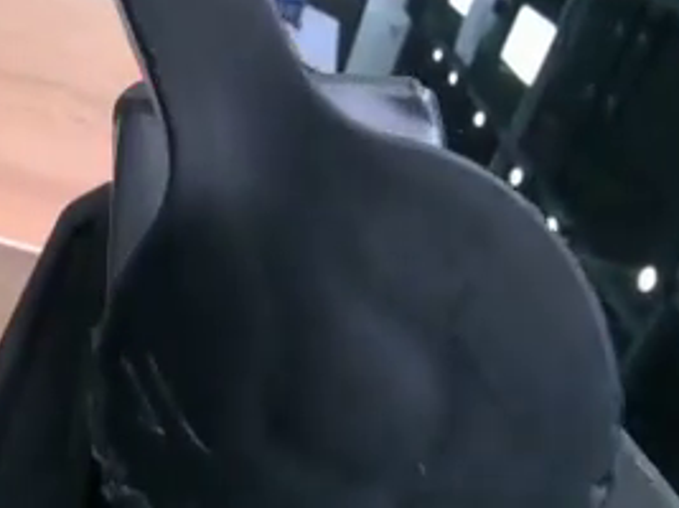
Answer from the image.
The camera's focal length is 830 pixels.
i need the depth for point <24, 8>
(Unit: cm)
84.6 centimetres
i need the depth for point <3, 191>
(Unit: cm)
92.1 centimetres
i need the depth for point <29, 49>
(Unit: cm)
86.3 centimetres
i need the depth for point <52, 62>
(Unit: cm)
87.2 centimetres
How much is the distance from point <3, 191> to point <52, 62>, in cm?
16.6 centimetres
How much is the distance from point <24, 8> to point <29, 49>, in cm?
4.3 centimetres
